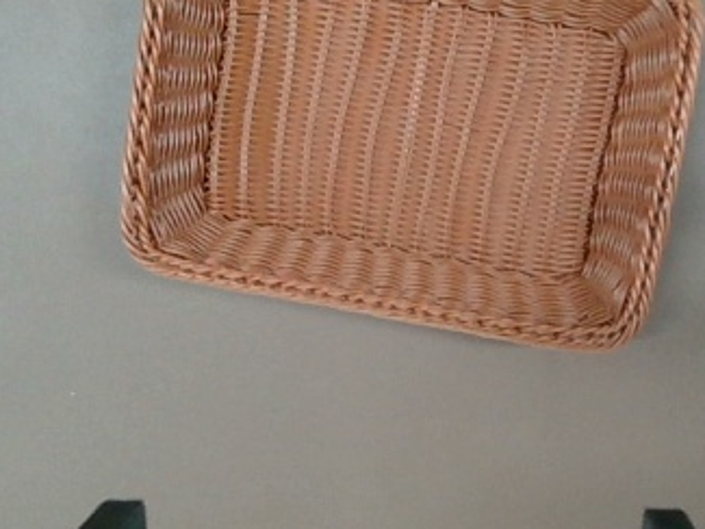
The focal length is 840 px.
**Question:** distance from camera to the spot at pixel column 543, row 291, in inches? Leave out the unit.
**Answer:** 22.5

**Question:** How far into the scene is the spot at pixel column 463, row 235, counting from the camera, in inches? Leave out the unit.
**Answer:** 23.1

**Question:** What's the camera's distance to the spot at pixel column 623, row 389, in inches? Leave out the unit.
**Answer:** 23.7

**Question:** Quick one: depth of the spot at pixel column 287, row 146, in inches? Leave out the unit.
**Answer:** 23.3

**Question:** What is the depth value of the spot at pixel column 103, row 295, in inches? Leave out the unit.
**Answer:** 24.9

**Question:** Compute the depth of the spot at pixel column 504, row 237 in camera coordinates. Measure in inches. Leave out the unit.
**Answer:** 23.0

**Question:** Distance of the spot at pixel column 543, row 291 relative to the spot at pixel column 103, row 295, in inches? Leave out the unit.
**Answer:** 12.4

